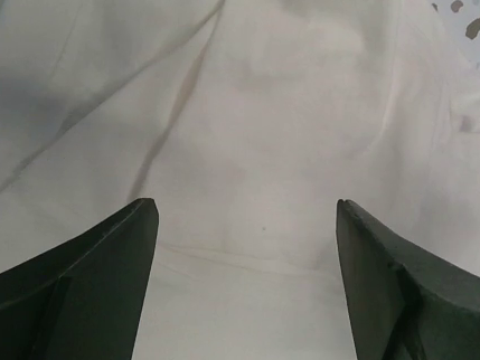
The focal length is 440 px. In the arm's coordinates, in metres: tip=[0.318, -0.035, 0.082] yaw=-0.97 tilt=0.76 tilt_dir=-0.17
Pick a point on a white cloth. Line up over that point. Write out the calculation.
White cloth: at (215, 45)
Spot straight below the gripper: (163, 145)
Gap right in the image ≈ 0.029 m
Gap up in the image ≈ 0.044 m
Image right, in the arm's axes = (cos(yaw), sin(yaw)) = (cos(-0.97), sin(-0.97)) = (0.565, -0.825)
Image up, in the arm's axes = (-sin(yaw), cos(yaw)) = (0.825, 0.565)
Move = gap right · image right + gap up · image up = 0.029 · (0.565, -0.825) + 0.044 · (0.825, 0.565) = (0.053, 0.001) m
Target = tip + move = (0.318, -0.035) + (0.053, 0.001) = (0.371, -0.034) m
Distance to move = √(0.053² + 0.001²) = 0.053 m
Lined up before the move (within 0.02 m)? 0.053 ≥ 0.02, so no
